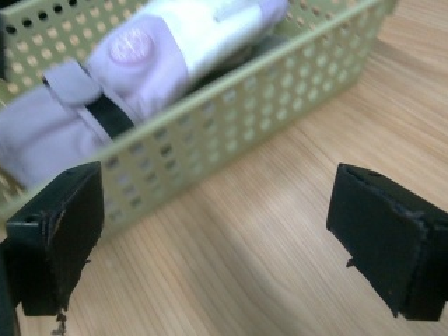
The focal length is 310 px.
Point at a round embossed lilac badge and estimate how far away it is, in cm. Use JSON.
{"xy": [130, 45], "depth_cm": 20.5}
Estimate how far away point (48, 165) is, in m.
0.173
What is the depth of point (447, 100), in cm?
22.6
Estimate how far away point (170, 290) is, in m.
0.182
